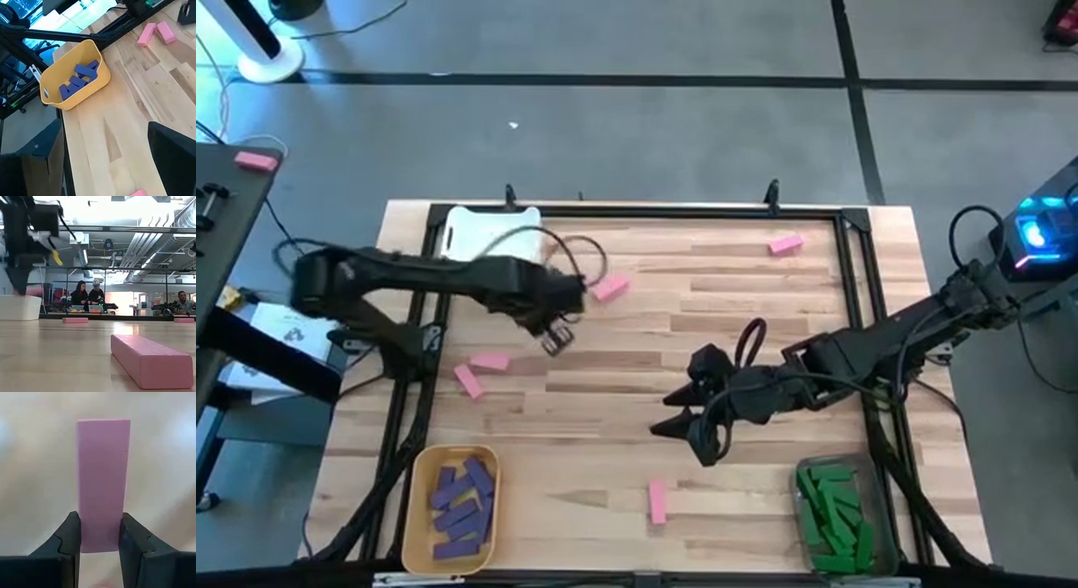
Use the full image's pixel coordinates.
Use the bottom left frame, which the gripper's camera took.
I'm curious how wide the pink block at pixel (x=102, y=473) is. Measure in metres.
0.02 m
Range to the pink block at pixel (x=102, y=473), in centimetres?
9 cm
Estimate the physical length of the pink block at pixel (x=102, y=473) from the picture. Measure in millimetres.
68 mm
